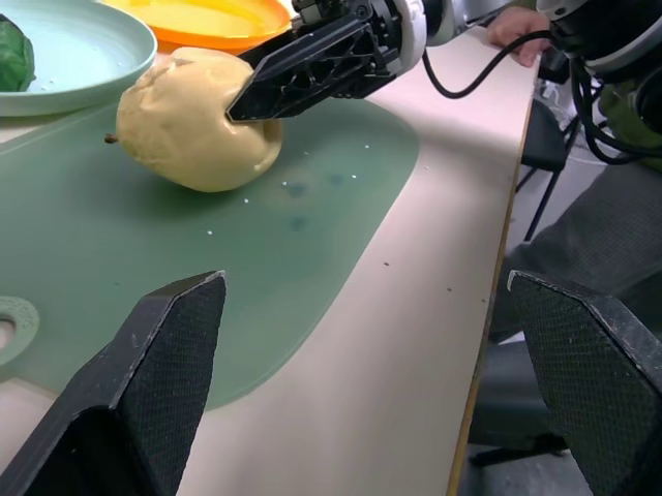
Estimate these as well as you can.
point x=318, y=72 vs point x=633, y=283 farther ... Point x=633, y=283.
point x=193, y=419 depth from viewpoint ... 8cm.
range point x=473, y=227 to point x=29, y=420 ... 24cm.
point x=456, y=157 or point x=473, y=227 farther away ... Point x=456, y=157.
